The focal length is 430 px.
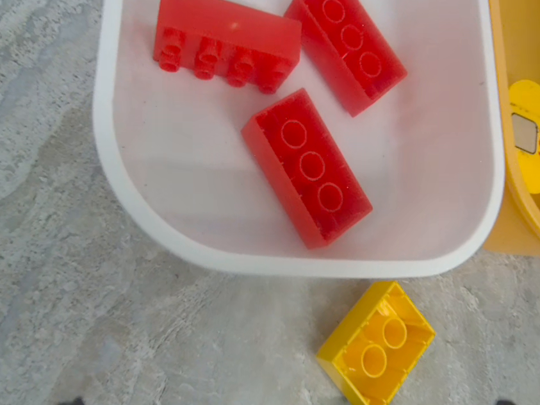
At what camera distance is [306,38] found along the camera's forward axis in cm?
22.1

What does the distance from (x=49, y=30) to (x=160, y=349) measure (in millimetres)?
141

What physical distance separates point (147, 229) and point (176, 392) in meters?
0.088

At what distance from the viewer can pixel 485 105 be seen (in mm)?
186

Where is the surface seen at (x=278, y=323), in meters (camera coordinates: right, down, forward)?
(0.004, 0.053, 0.207)

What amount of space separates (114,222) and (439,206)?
0.146 meters

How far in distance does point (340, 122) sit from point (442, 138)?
0.054m

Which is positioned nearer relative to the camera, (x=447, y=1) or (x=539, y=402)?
(x=447, y=1)

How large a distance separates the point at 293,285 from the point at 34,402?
11.4 centimetres

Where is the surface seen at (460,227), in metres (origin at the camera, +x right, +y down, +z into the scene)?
(0.080, 0.009, 0.178)

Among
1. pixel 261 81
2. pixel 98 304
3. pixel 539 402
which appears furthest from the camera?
pixel 539 402

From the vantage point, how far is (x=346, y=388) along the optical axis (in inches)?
7.68

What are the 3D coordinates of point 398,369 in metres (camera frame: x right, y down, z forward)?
(0.059, 0.071, 0.200)

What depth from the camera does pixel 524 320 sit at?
255 millimetres

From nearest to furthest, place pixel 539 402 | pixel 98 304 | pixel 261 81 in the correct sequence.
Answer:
pixel 98 304
pixel 261 81
pixel 539 402

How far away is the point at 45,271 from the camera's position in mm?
180

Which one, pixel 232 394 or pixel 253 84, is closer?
pixel 232 394

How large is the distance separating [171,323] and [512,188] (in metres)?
0.158

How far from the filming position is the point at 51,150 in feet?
0.615

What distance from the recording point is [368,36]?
0.221 m

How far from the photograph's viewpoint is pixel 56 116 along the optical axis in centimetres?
19.0

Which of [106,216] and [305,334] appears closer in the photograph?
[106,216]

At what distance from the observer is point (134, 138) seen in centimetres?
19.3
